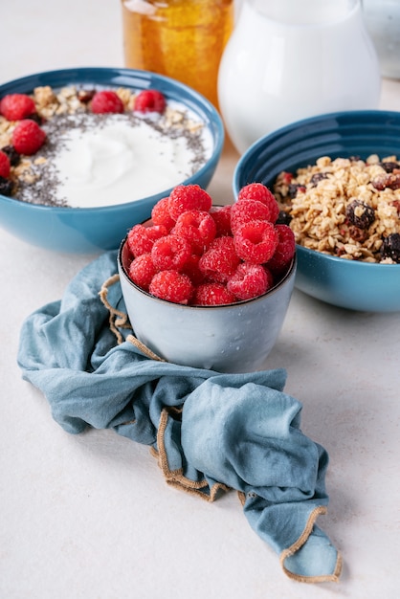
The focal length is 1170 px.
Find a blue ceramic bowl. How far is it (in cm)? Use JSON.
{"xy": [208, 324], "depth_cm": 61.5}
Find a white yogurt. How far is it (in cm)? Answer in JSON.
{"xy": [122, 161], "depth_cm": 78.6}
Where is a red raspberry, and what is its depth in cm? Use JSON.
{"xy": [282, 249], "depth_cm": 63.0}
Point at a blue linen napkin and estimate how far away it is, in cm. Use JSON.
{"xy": [185, 418], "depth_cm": 61.4}
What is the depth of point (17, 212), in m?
0.716
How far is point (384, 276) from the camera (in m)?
0.654
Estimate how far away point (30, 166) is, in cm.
78.6
